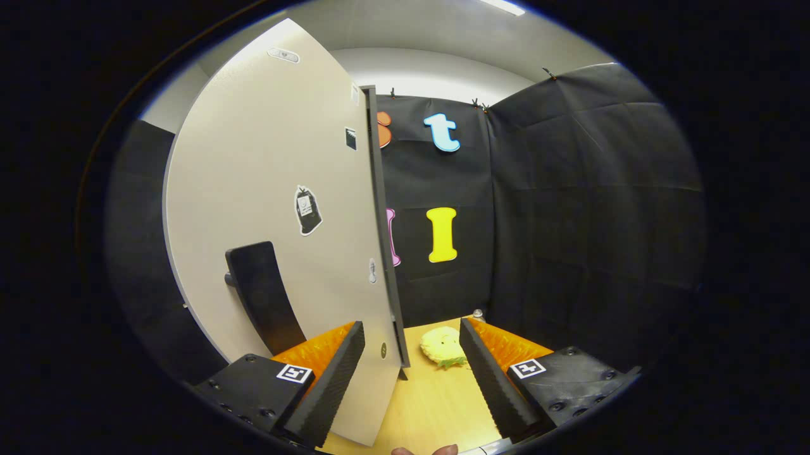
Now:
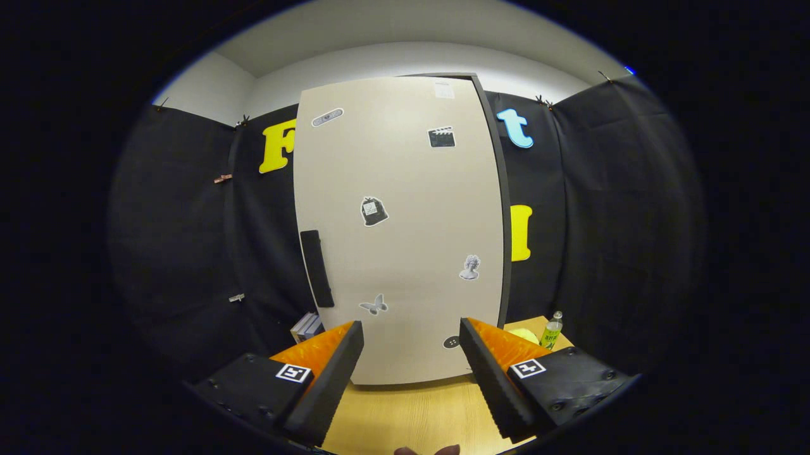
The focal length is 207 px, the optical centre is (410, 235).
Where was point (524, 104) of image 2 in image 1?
[457, 108]
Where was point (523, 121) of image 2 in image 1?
[451, 125]
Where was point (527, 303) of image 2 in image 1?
[455, 302]
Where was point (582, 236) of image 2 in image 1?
[512, 235]
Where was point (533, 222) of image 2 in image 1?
[458, 223]
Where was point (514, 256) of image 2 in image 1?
[437, 257]
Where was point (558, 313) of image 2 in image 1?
[477, 311]
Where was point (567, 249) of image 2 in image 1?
[497, 248]
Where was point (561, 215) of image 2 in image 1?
[489, 215]
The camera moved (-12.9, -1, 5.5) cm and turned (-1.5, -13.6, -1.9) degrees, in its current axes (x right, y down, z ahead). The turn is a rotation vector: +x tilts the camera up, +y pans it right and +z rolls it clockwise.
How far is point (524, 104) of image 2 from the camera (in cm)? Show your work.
Match in image 1: (457, 108)
Lens distortion: too large to triangulate
Estimated depth ≈ 82.4 cm
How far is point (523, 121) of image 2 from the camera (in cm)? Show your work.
Match in image 1: (451, 125)
Lens distortion: too large to triangulate
Estimated depth ≈ 84.0 cm
